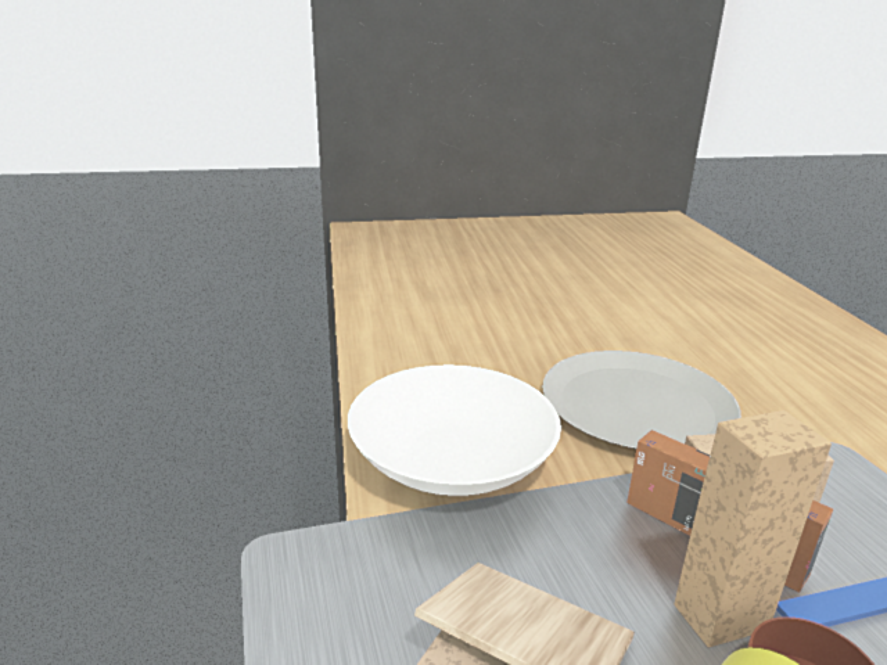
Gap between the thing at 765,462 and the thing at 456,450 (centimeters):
10
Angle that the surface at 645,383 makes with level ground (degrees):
0
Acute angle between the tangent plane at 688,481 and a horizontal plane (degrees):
90
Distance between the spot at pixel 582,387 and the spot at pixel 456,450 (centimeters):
14
